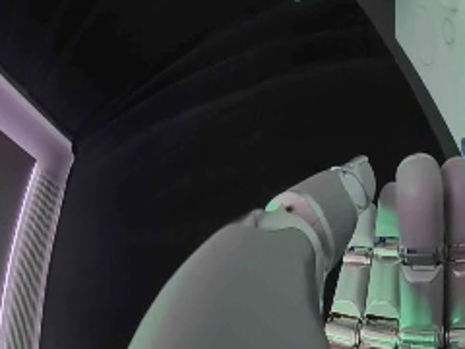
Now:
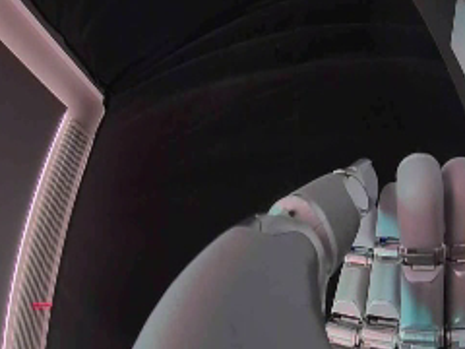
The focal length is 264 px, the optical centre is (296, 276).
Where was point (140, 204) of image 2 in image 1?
[115, 244]
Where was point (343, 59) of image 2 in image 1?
[299, 71]
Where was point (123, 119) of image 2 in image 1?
[92, 162]
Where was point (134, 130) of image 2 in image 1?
[104, 173]
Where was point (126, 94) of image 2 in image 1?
[94, 137]
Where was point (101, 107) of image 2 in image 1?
[70, 154]
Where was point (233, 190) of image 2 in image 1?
[204, 216]
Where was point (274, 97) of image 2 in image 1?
[235, 120]
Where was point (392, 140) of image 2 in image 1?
[355, 141]
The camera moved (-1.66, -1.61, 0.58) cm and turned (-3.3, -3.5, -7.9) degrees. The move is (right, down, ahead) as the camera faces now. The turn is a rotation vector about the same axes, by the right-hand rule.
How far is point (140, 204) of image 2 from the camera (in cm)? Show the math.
Match in image 1: (115, 244)
Lens distortion: too large to triangulate
Estimated depth ≈ 82.5 cm
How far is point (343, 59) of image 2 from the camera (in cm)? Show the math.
Match in image 1: (299, 71)
Lens distortion: too large to triangulate
Estimated depth ≈ 67.6 cm
